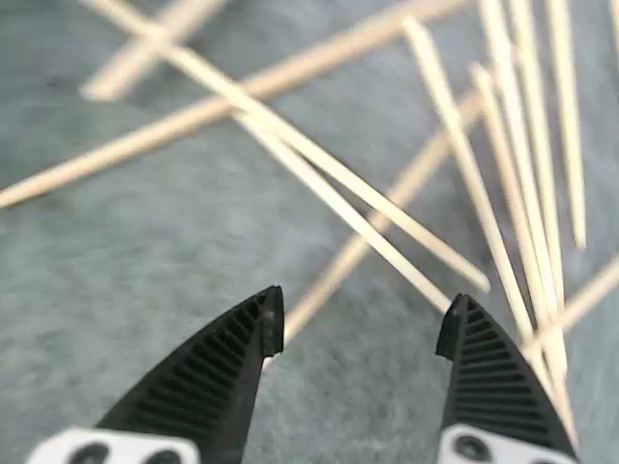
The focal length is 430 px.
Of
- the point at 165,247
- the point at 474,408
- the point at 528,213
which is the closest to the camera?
the point at 474,408

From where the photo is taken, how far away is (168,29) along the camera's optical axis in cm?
14.7

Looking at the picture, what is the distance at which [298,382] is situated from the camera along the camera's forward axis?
0.178 m

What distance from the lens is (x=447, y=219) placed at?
0.595 ft

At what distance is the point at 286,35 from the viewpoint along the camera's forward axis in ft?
0.516

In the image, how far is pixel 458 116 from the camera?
175 millimetres

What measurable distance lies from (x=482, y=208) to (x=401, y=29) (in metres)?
0.079

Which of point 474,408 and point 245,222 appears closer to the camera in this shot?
point 474,408

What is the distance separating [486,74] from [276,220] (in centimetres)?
10.2

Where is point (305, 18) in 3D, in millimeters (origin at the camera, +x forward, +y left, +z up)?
(158, 5, 77)

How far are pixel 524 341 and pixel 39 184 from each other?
0.671 feet

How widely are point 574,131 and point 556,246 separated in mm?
50

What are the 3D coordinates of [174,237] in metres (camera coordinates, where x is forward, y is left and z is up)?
(0.160, 0.053, -0.002)

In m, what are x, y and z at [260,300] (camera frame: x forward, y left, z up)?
(0.124, 0.016, -0.019)

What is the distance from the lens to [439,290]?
7.29 inches

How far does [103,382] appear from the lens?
16.2 cm

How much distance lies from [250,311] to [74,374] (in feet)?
0.280

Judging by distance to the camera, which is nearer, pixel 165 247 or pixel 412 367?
pixel 165 247

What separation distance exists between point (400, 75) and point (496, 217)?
0.072 metres

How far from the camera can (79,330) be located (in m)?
0.157

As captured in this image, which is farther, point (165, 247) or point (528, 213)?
point (528, 213)

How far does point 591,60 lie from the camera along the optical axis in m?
0.185

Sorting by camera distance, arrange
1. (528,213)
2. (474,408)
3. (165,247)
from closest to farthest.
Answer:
(474,408) → (165,247) → (528,213)
